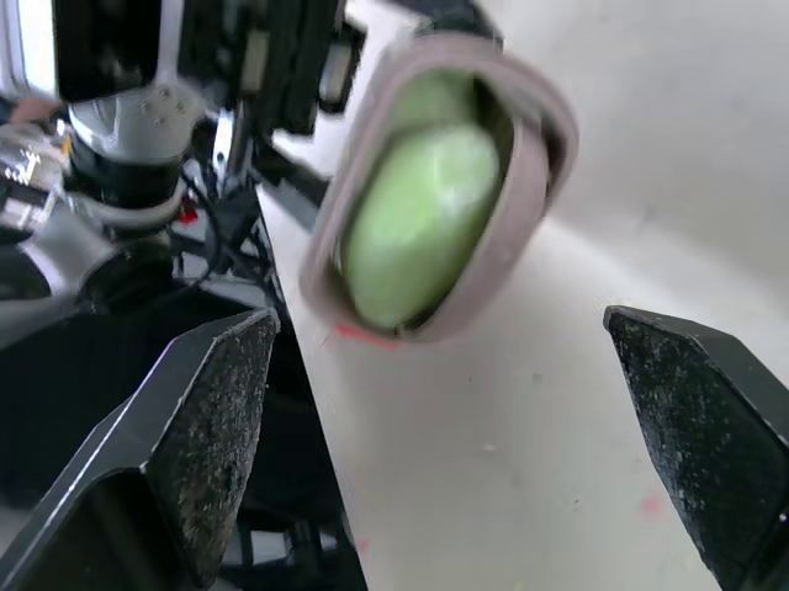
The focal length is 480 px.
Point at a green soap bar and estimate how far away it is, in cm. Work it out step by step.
Position in the image: (414, 230)
Opposite edges: (364, 195), (472, 249)
Size in the image = √((472 − 364)² + (249 − 195)²) = 121 px
Real size ≈ 2.5 cm
Distance from the camera = focal length × real size ÷ size in the image = 480 × 2.5 ÷ 121 = 9.9 cm
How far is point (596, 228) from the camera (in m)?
0.167
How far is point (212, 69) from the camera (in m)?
0.156
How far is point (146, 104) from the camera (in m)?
0.246
